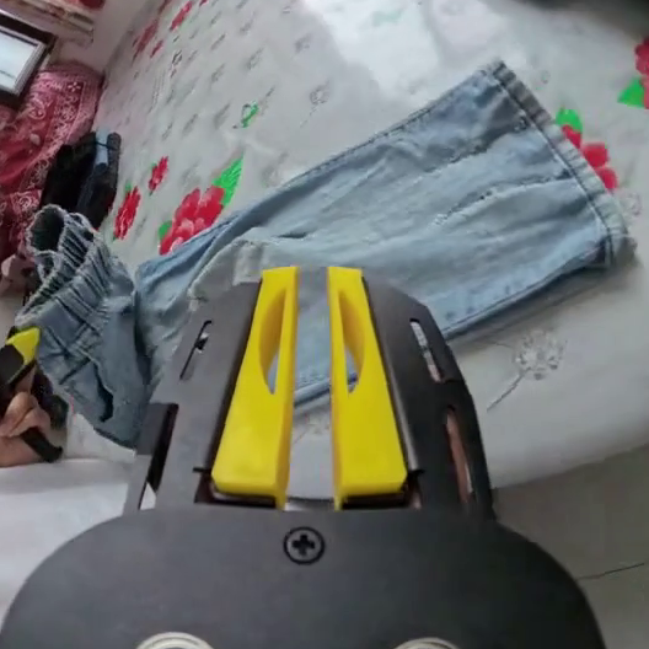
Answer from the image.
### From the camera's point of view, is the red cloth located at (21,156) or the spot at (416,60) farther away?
the red cloth located at (21,156)

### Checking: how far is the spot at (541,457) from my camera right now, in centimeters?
22 centimeters

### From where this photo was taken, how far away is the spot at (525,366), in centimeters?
24 centimeters

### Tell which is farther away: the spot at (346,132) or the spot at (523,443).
the spot at (346,132)

